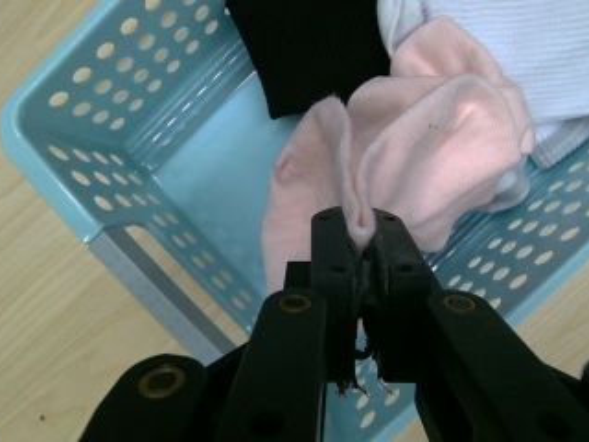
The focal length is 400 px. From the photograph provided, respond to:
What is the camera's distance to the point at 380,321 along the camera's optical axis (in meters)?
0.083

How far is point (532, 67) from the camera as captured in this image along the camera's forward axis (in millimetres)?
200

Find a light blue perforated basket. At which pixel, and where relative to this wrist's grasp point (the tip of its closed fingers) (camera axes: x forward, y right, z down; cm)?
(159, 166), offset (13.7, -9.9, -4.1)

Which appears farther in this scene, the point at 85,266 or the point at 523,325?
the point at 85,266

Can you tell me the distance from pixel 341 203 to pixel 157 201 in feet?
0.465

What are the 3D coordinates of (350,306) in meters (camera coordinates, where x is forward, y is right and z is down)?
(0.081, 0.012, 0.017)

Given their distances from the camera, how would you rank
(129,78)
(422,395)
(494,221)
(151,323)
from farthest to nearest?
(151,323), (494,221), (129,78), (422,395)

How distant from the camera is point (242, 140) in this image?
9.61 inches

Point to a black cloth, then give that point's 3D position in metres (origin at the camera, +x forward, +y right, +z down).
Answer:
(313, 50), at (0.211, 0.011, -0.090)

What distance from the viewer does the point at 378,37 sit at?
0.208 meters

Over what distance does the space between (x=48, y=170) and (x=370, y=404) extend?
0.573 feet

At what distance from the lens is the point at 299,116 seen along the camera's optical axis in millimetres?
239

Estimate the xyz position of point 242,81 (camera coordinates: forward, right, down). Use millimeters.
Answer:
(242, -31, -83)

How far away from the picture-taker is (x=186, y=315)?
0.168 m

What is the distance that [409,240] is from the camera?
94 mm

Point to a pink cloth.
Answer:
(424,157)

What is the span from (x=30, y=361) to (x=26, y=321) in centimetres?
2.6

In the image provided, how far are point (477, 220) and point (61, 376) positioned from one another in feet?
0.915

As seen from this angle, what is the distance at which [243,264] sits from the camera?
24.8 cm

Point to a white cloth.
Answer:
[562, 56]

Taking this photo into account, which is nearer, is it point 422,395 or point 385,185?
point 422,395
